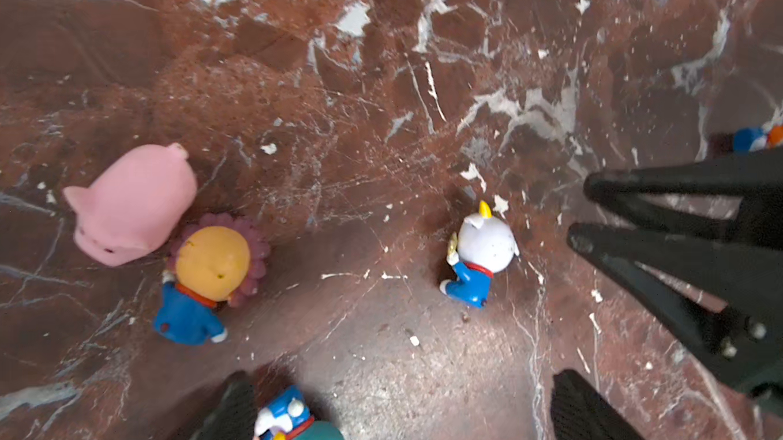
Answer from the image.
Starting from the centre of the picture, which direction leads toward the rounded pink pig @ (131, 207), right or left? Left
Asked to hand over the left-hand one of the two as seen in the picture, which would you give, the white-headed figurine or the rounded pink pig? The rounded pink pig
